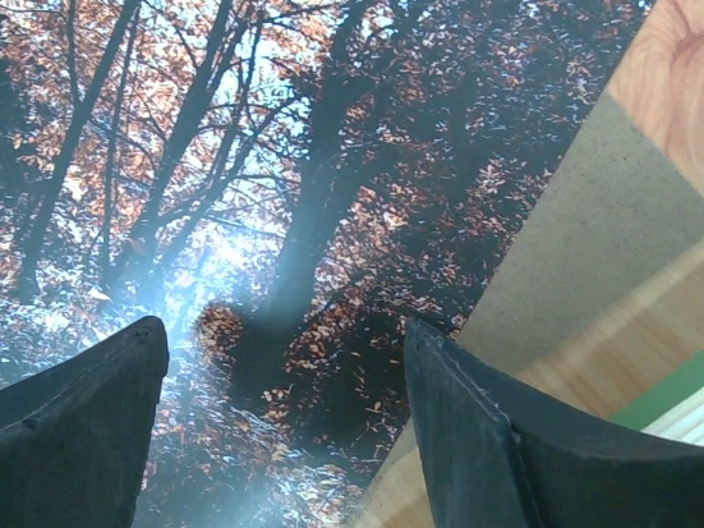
The point at [633, 93] appears at a camera distance of 14 centimeters.
In this photo, of the point at [99, 221] and the point at [501, 508], the one closer to the camera is the point at [501, 508].
In the comparison between the point at [104, 362] and the point at [349, 375], the closer to the camera is the point at [104, 362].
The point at [293, 7] sits 15 centimeters from the camera.
The camera sees the point at [286, 320] at a depth of 16 centimeters.
